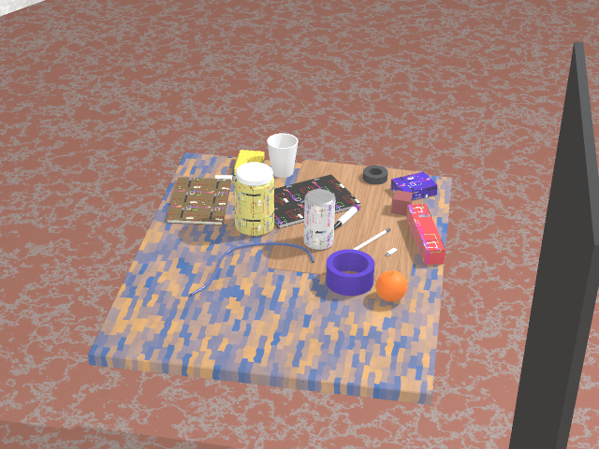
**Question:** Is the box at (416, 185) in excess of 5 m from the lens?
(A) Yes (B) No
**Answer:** (B)

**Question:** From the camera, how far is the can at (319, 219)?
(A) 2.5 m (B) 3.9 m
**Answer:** (A)

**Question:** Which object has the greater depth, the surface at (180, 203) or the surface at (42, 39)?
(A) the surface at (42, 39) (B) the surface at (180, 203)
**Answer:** (A)

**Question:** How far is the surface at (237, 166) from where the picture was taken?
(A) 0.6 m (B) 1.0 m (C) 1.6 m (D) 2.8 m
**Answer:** (D)

